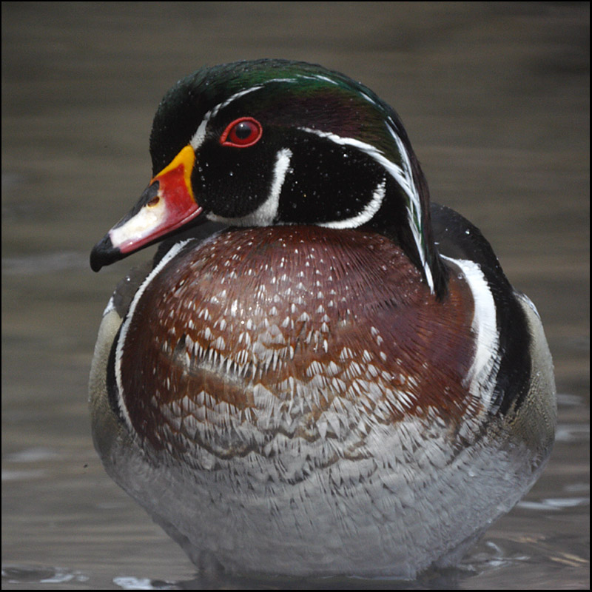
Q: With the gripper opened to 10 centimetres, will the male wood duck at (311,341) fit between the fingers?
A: no
